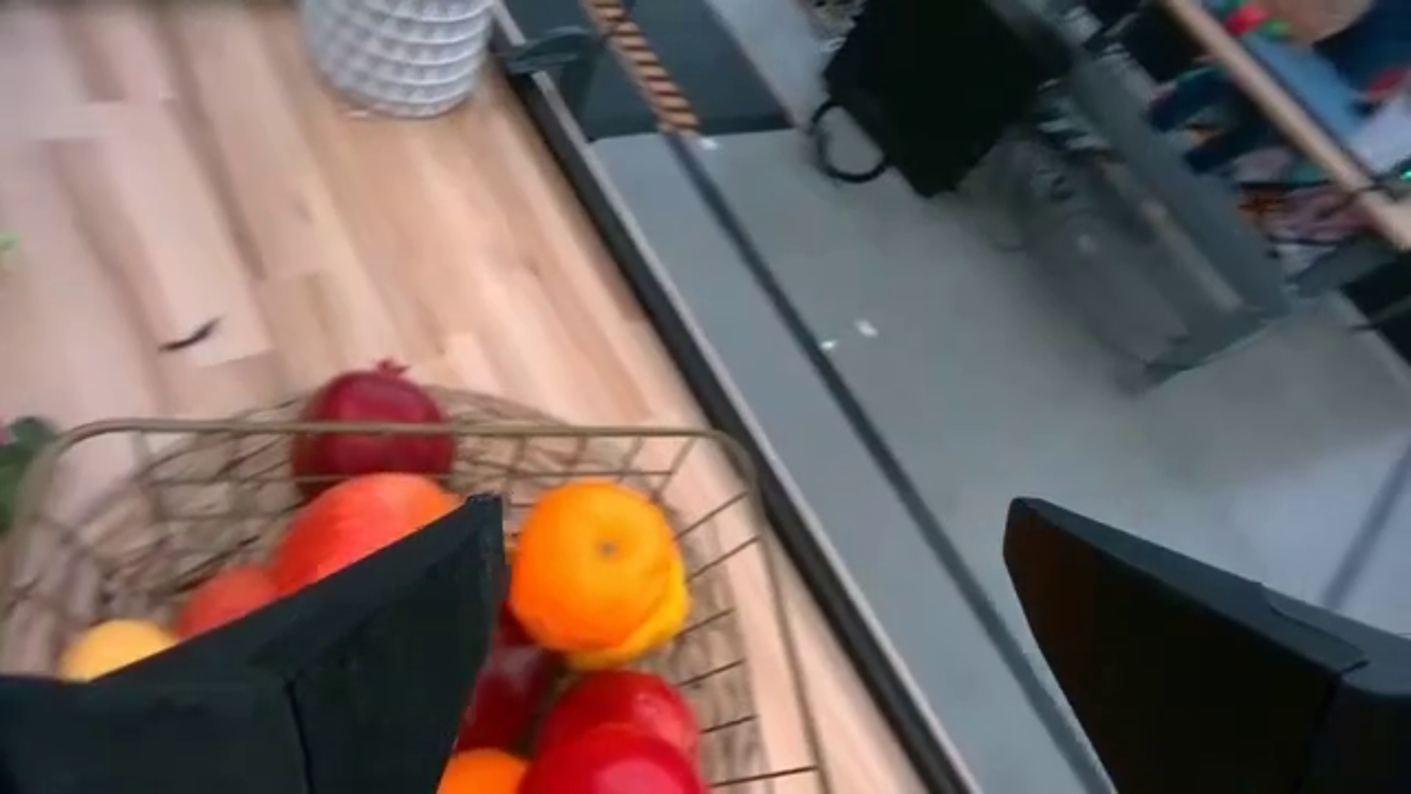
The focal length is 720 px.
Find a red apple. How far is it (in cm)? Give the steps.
Pixel: (614, 759)
Opposite edges: (534, 758), (686, 758)
Size in the image = 686 - 534 = 152 px
Real size ≈ 5.9 cm
Distance from the camera = focal length · real size / size in the image = 720 · 5.9 / 152 = 27.9 cm
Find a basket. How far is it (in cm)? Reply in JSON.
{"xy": [115, 550], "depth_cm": 33.7}
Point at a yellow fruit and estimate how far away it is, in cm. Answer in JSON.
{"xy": [115, 642], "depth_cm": 24.1}
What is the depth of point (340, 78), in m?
0.53
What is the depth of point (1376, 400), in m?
3.34
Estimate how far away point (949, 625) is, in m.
1.61
